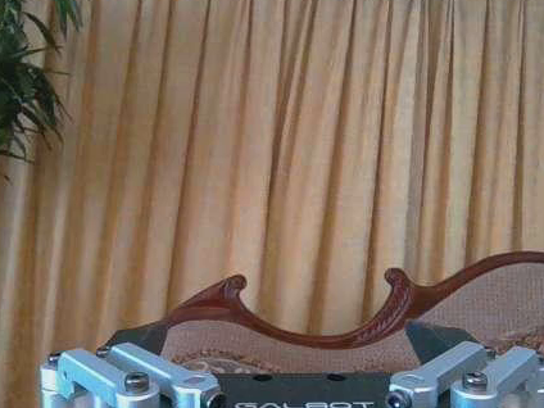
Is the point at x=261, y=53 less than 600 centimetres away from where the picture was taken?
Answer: yes
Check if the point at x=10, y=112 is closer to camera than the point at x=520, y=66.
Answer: yes
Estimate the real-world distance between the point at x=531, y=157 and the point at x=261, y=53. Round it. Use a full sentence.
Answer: In the real scene, the point at x=531, y=157 and the point at x=261, y=53 are separated by 136 centimetres, point to point.
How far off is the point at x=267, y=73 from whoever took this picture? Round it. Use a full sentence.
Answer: In camera coordinates, the point at x=267, y=73 has a depth of 234 centimetres.
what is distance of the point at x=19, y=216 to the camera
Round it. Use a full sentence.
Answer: Looking through the camera, the point at x=19, y=216 is about 223 centimetres away.
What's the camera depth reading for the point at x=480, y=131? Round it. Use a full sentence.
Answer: By my estimate, the point at x=480, y=131 is 239 centimetres from the camera.
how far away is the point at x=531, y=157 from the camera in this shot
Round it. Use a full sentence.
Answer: The point at x=531, y=157 has a depth from the camera of 239 centimetres.
